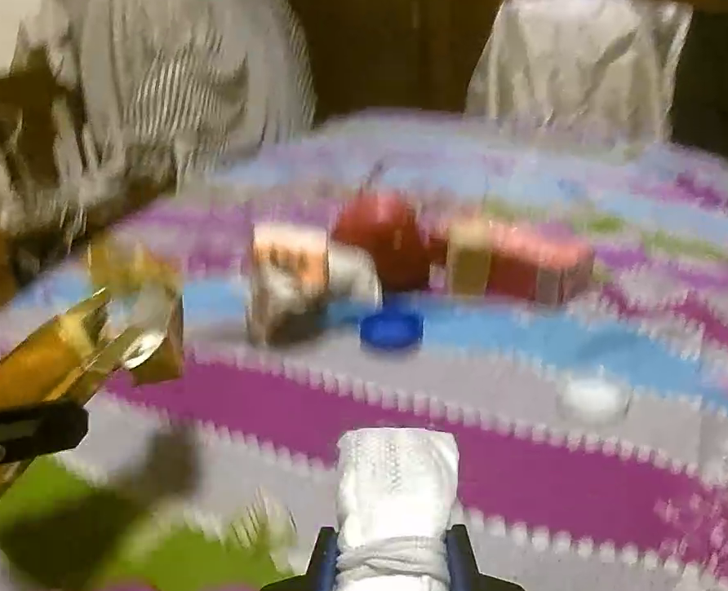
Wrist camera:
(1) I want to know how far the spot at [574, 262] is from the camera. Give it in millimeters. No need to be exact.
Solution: 319 mm
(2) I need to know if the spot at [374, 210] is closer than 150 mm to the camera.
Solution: no
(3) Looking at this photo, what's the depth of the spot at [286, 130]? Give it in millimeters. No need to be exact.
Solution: 1926 mm
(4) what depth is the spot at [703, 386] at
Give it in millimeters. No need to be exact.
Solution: 226 mm
